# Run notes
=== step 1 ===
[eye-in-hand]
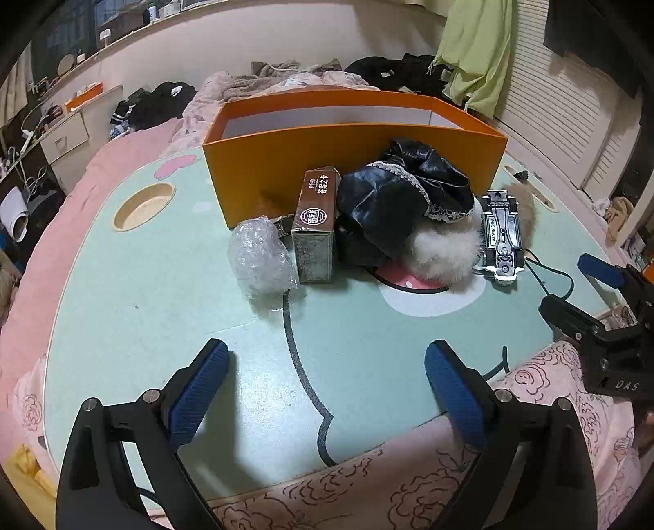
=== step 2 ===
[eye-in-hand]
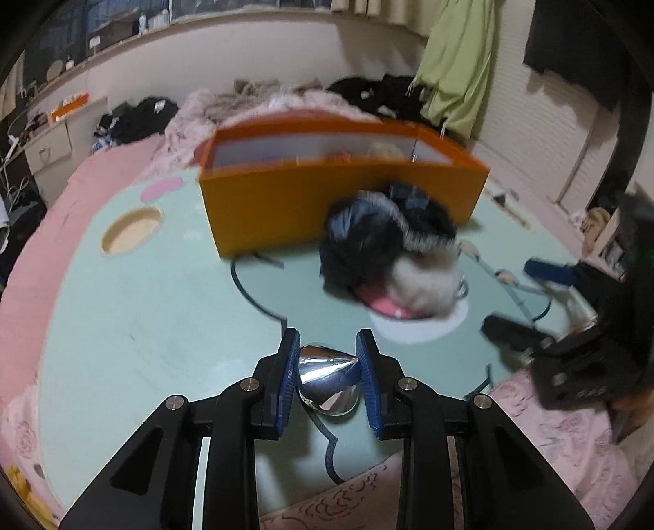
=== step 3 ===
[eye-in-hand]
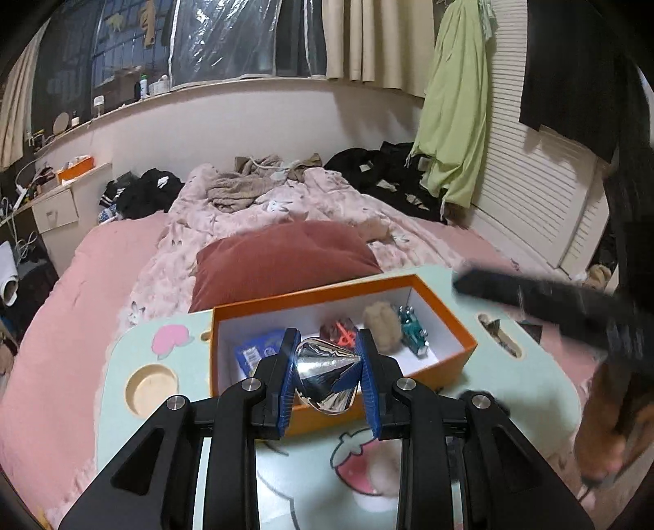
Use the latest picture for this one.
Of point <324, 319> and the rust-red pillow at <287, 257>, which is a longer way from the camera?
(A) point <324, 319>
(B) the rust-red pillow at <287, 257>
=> (B)
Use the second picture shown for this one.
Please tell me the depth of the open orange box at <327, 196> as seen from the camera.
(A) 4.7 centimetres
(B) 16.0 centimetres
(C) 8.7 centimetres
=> (B)
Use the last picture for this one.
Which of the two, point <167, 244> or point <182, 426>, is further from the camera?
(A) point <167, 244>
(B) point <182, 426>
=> (A)
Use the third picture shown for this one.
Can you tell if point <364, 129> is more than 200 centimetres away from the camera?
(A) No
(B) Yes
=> (A)
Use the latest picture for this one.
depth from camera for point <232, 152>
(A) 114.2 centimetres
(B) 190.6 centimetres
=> (A)
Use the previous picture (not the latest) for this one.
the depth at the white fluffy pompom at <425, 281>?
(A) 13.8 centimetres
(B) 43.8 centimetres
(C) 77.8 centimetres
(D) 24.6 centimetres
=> (A)
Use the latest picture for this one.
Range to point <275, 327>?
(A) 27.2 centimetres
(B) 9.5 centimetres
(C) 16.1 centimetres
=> (A)
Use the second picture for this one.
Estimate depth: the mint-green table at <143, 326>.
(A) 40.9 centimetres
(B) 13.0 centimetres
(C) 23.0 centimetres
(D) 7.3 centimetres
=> (B)
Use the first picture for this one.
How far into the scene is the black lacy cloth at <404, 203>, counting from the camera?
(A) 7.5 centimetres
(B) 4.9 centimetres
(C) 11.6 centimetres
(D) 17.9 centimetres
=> (C)
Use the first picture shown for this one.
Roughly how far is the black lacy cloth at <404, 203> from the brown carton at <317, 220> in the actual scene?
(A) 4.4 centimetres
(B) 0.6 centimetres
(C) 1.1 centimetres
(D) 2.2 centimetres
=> (A)
